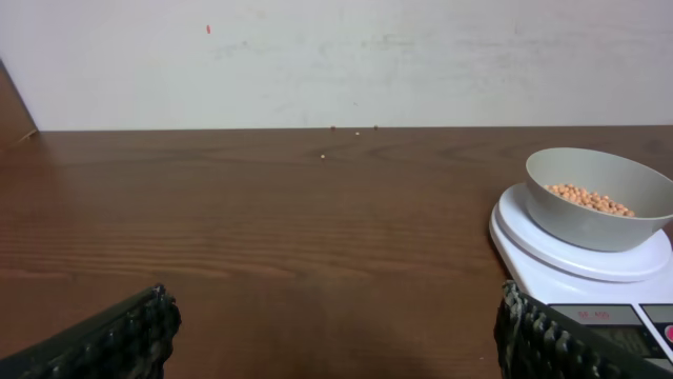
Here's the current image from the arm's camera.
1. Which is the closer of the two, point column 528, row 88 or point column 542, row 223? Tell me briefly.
Point column 542, row 223, by the look of it.
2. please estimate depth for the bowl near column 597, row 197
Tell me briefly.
340 mm or so.
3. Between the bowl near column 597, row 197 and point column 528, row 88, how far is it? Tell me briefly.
About 300 mm, straight-line.
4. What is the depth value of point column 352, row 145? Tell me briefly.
Somewhere near 553 mm.
